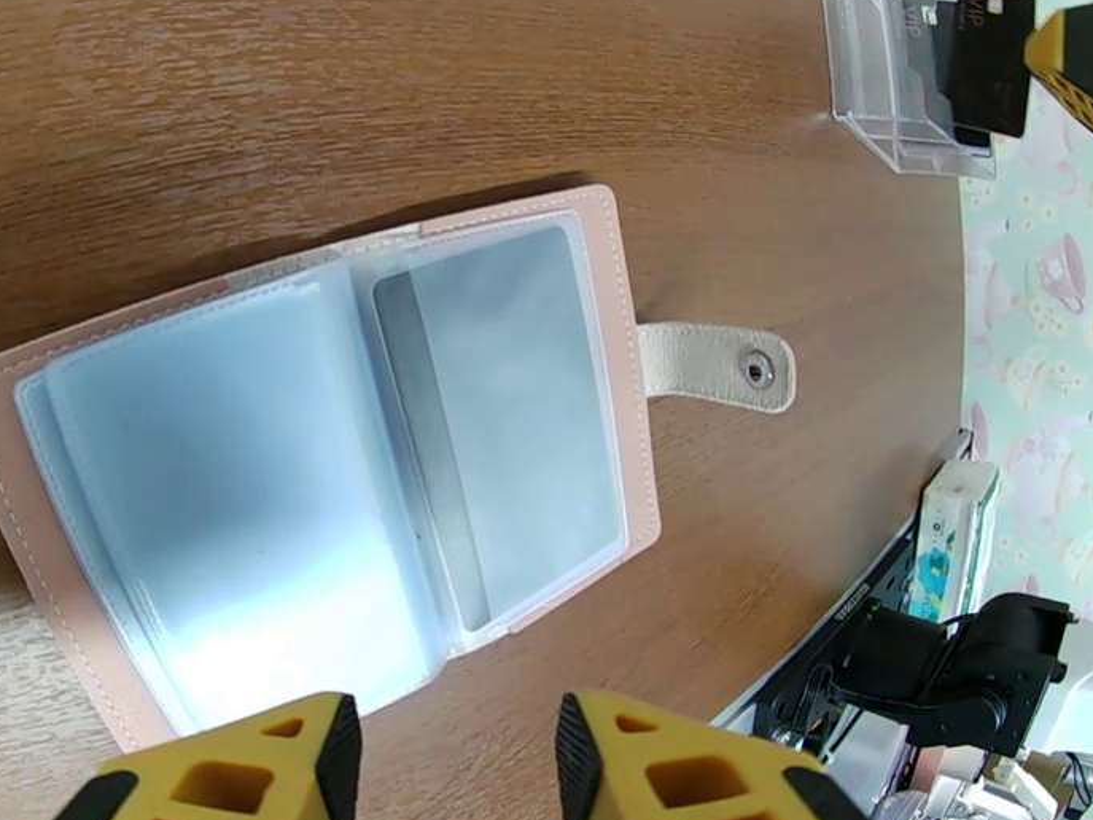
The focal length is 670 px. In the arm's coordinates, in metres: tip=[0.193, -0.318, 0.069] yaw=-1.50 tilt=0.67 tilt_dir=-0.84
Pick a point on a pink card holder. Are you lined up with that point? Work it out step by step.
Pink card holder: at (274, 483)
Where the gripper would land, going straight down: (344, 591)
Offset right in the picture: about -0.014 m
Offset up in the picture: about 0.025 m
Picture right, in the arm's axes = (cos(yaw), sin(yaw)) = (cos(-1.50), sin(-1.50)) = (0.071, -0.997)
Picture up, in the arm's axes = (-sin(yaw), cos(yaw)) = (0.997, 0.071)
Move = offset right * picture right + offset up * picture up = -0.014 * (0.071, -0.997) + 0.025 * (0.997, 0.071) = (0.024, 0.016) m
Target = tip + move = (0.193, -0.318) + (0.024, 0.016) = (0.217, -0.302) m
Distance to move = sqrt(0.024^2 + 0.016^2) = 0.029 m
Lined up (within 0.02 m)? 0.029 >= 0.02, so no
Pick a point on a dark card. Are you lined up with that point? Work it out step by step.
Dark card: at (985, 85)
Where the gripper would land, going straight down: (344, 591)
Offset right in the picture: about 0.271 m
Offset up in the picture: about 0.172 m
Picture right, in the arm's axes = (cos(yaw), sin(yaw)) = (cos(-1.50), sin(-1.50)) = (0.071, -0.997)
Picture up, in the arm's axes = (-sin(yaw), cos(yaw)) = (0.997, 0.071)
Move = offset right * picture right + offset up * picture up = 0.271 * (0.071, -0.997) + 0.172 * (0.997, 0.071) = (0.191, -0.258) m
Target = tip + move = (0.193, -0.318) + (0.191, -0.258) = (0.384, -0.576) m
Distance to move = sqrt(0.191^2 + (-0.258)^2) = 0.321 m
Lined up (within 0.02 m)? 0.321 >= 0.02, so no
